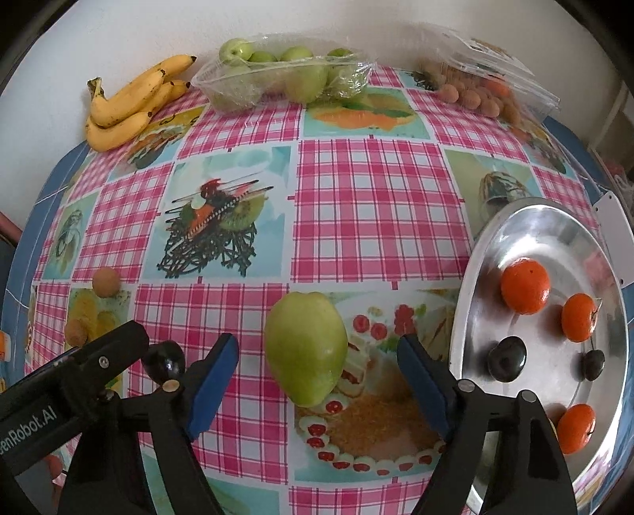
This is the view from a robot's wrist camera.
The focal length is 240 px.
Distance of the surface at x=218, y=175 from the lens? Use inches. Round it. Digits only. 7
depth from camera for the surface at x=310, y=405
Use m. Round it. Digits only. 0.10
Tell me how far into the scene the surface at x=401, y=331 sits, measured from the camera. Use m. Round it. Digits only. 0.13
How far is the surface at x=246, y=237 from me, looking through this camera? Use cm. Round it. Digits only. 16
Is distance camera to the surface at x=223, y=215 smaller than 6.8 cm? No
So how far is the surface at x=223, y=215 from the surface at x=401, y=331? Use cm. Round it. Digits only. 14
